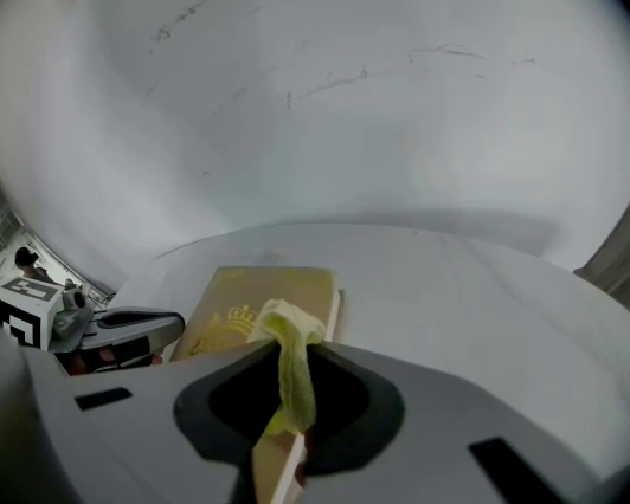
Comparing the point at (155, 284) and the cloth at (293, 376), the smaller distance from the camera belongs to the cloth at (293, 376).
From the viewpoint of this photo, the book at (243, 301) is 15.8 cm away.
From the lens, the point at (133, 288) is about 35.4 cm away.
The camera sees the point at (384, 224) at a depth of 27.1 cm.
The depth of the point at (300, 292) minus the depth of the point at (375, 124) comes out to -2.3 cm.
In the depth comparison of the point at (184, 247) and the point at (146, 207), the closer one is the point at (146, 207).
